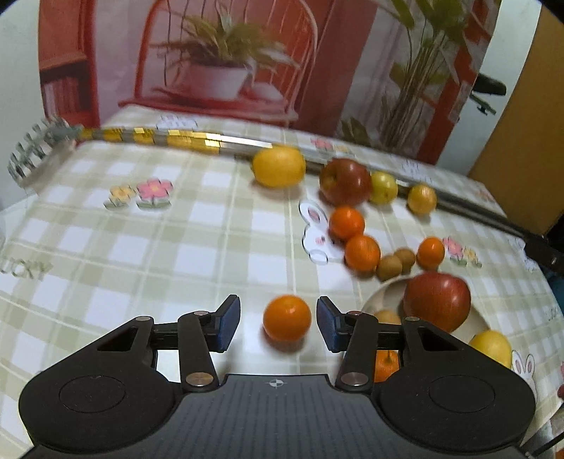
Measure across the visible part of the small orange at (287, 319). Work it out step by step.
Real span ~ 3.3 cm
Opposite edges: (287, 294), (287, 341)
Span in pixels = 341 - 294 = 47 px
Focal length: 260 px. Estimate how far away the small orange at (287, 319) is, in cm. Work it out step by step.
Distance from the camera = focal length * real span / span in pixels = 260 * 3.3 / 47 = 18.3 cm
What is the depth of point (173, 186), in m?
0.286
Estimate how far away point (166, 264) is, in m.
0.216
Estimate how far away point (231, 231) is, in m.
0.259
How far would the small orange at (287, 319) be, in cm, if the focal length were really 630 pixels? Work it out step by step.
Distance from the camera = focal length * real span / span in pixels = 630 * 3.3 / 47 = 44.2 cm
